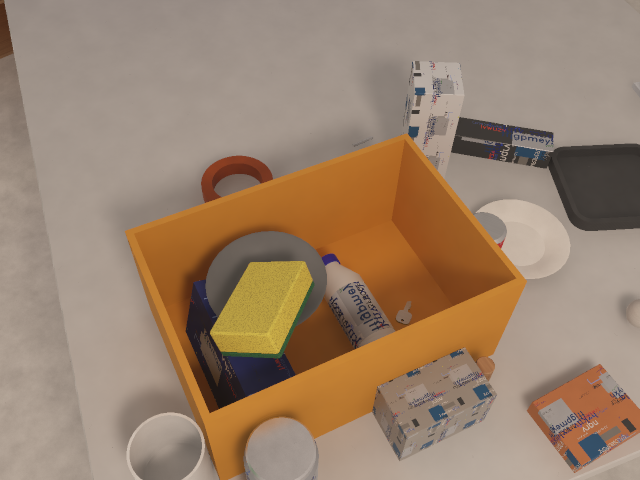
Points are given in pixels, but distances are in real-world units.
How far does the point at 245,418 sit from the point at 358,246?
37.6 centimetres

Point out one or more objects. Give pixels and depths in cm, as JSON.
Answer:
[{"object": "sponge", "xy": [263, 309], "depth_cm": 72.2}]

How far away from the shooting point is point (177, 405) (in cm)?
84.6

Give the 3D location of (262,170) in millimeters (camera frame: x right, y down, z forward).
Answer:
(-88, -107, 1056)

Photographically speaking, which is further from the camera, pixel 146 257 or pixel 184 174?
pixel 184 174

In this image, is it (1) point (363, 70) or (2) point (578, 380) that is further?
(1) point (363, 70)

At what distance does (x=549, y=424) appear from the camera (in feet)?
2.669

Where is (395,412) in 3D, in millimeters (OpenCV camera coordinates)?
(84, 193, 768)

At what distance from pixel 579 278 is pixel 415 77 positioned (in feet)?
1.202

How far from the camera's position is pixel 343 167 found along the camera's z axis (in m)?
0.881

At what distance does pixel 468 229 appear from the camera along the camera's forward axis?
82.6 cm

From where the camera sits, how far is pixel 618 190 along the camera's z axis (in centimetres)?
107.5

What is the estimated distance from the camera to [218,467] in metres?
0.751

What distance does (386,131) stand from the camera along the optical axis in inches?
45.23

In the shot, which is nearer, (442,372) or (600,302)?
(442,372)

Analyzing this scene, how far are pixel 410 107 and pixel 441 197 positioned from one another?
0.549ft

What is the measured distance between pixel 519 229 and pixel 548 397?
0.920 feet

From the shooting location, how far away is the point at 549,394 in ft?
2.741
